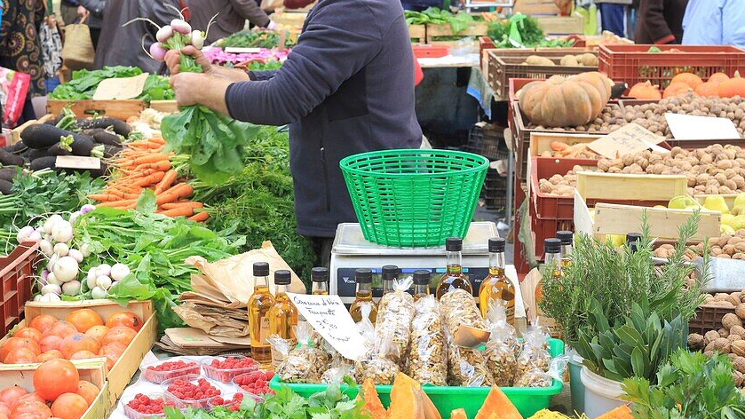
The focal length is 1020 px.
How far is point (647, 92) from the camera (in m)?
6.145
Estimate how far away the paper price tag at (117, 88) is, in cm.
659.8
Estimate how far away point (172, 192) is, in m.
4.691
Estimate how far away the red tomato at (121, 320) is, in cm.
307.8
